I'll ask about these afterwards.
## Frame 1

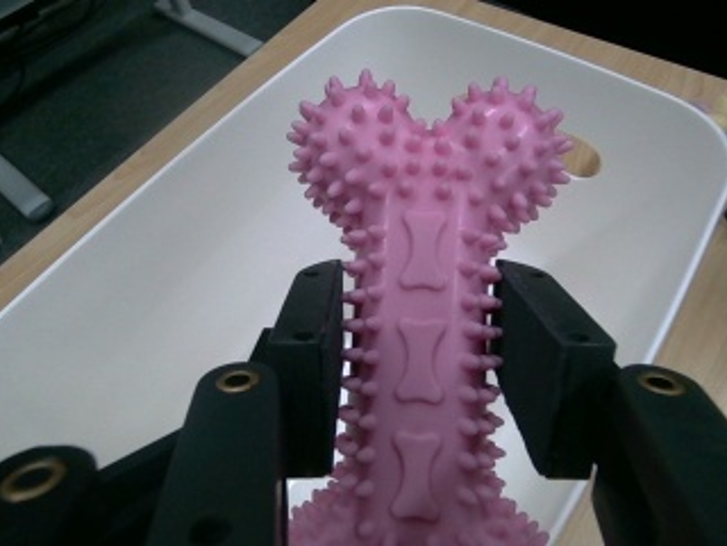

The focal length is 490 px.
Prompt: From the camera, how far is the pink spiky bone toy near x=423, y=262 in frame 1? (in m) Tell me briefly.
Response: Roughly 0.078 meters from the viewpoint.

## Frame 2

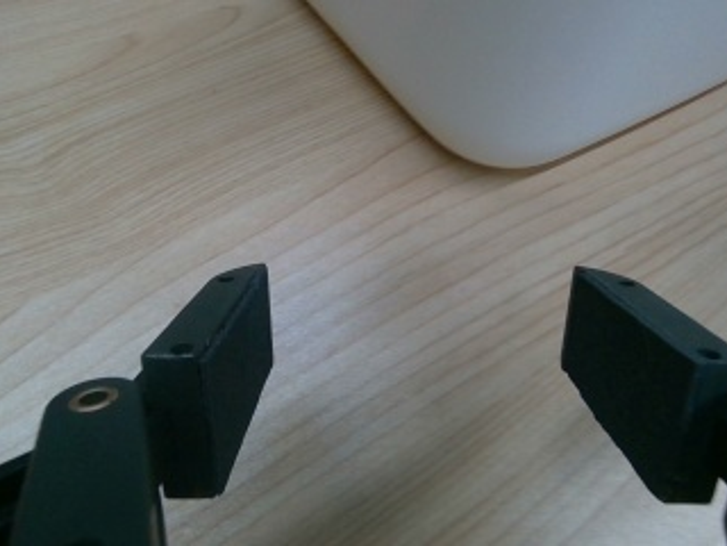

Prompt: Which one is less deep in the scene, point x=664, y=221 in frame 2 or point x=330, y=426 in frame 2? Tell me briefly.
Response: point x=330, y=426 in frame 2

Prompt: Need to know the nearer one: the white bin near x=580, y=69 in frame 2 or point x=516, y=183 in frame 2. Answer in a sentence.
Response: I'd say the white bin near x=580, y=69 in frame 2.

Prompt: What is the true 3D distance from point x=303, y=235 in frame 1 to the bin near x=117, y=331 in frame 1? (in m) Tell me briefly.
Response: Just about 0.119 meters.

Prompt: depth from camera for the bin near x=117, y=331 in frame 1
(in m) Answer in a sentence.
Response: I'd estimate 0.214 meters.

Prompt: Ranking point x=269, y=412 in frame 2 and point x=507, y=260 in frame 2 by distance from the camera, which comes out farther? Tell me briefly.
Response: point x=507, y=260 in frame 2

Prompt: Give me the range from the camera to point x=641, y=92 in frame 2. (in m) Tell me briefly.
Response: 0.150 meters from the camera.

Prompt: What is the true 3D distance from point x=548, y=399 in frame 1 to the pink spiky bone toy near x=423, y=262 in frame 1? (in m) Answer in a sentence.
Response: It's about 0.028 meters.

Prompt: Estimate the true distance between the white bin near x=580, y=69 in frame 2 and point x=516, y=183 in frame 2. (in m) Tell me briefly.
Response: 0.042 meters

